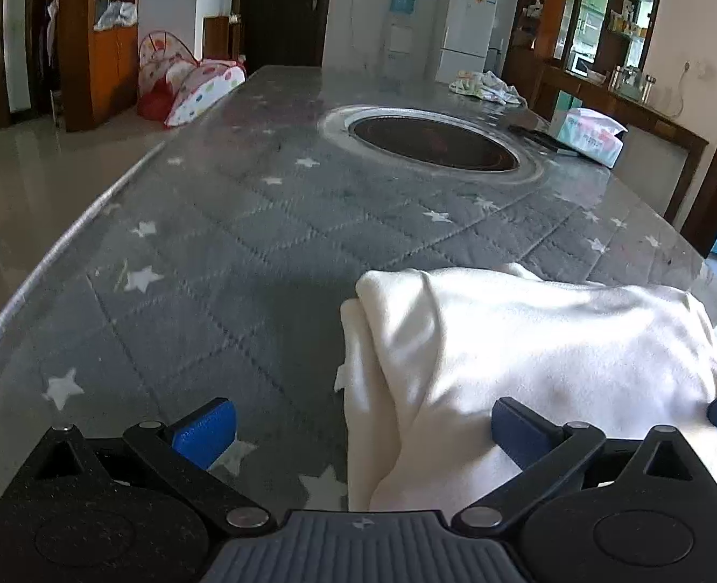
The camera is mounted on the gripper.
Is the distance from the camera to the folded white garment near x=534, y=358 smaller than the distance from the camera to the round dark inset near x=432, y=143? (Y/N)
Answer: Y
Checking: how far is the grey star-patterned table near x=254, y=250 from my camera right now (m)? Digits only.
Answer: 0.262
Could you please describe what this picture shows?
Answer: A gripper with blue-tipped fingers is positioned at a grey, star-patterned table holding a white cloth item, with a round dark inset, a tissue pack and household furniture further back.
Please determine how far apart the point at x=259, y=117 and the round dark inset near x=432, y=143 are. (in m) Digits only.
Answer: 0.246
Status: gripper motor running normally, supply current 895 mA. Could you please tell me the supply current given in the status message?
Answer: The supply current is 895 mA.
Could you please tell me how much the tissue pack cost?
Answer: I'm sorry, but I can't tell its price from the photo.
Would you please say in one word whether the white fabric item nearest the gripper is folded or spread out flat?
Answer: Folded
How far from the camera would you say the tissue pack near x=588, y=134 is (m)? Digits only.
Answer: 0.569
